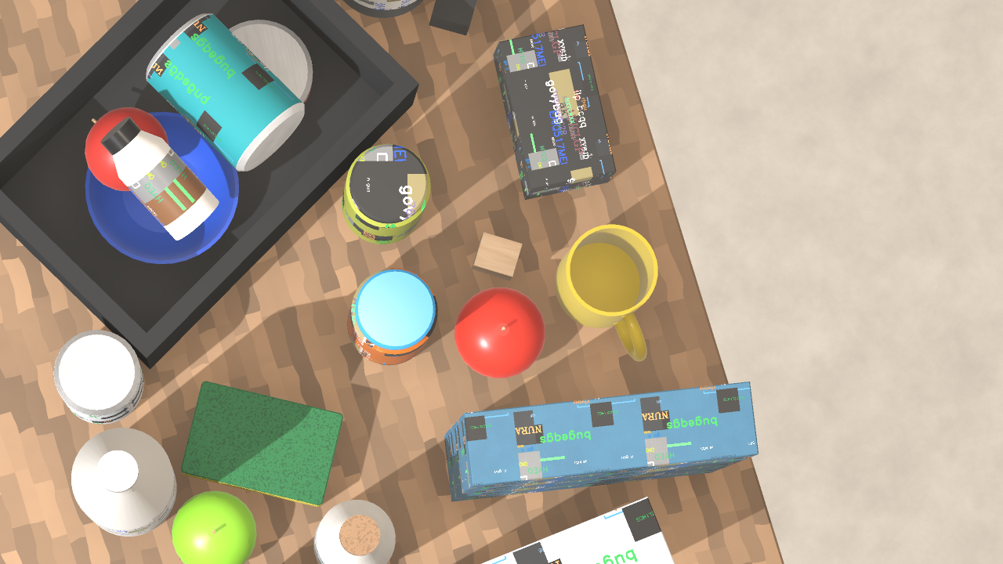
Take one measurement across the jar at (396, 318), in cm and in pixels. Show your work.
Actual size: about 6.5 cm
Endpoints: (354, 297), (429, 335)
Size in pixels = sqrt((429 - 354)^2 + (335 - 297)^2) = 84 px
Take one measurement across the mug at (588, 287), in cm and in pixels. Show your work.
Actual size: about 7.6 cm
Endpoints: (555, 283), (649, 296)
Size in pixels = sqrt((649 - 555)^2 + (296 - 283)^2) = 95 px
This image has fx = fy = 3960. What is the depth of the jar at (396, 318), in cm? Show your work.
Distance from the camera = focal length * actual size / size in pixels = 3960 * 6.5 / 84 = 306.4 cm
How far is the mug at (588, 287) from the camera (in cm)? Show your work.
Distance from the camera = focal length * actual size / size in pixels = 3960 * 7.6 / 95 = 316.8 cm
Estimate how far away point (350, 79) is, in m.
3.190
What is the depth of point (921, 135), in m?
4.154
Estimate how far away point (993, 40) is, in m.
4.169
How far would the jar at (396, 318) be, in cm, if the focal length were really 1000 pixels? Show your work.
Distance from the camera = focal length * actual size / size in pixels = 1000 * 6.5 / 84 = 77.4 cm
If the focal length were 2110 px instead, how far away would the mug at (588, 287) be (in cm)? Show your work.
Distance from the camera = focal length * actual size / size in pixels = 2110 * 7.6 / 95 = 168.8 cm
